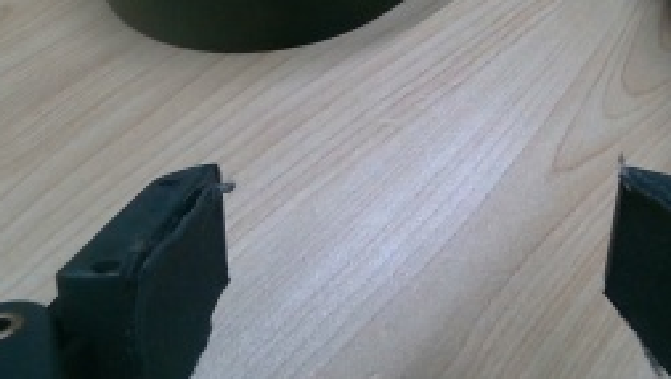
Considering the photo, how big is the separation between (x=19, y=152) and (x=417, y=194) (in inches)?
5.25

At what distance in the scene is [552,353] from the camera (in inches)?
5.51

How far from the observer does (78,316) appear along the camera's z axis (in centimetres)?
7.0

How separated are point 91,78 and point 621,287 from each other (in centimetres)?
19.4

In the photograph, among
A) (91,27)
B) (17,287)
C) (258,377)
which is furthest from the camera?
(91,27)

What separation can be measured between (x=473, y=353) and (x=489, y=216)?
0.042 m

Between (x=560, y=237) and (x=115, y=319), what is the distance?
0.127 metres

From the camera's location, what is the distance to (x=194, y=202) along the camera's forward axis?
90 mm

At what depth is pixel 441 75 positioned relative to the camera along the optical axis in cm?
20.2

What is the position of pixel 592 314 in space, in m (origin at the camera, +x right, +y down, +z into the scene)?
(0.066, 0.032, 0.145)

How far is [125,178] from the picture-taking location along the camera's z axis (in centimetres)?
18.5

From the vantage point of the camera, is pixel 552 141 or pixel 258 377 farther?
pixel 552 141

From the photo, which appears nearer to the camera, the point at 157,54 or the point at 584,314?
the point at 584,314

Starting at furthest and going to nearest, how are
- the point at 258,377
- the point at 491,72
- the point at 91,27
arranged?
1. the point at 91,27
2. the point at 491,72
3. the point at 258,377

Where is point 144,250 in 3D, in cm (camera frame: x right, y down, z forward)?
(-2.4, 0.8, 7.5)

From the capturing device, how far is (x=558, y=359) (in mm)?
139

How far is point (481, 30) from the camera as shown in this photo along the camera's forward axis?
21.6cm

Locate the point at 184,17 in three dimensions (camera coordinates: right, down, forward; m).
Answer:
(-0.055, -0.063, 0.211)

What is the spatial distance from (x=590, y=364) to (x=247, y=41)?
0.156 metres

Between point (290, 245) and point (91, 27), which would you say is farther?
point (91, 27)

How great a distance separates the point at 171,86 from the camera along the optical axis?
21.0cm

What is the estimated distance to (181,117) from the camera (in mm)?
200

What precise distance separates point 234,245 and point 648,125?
0.136 m
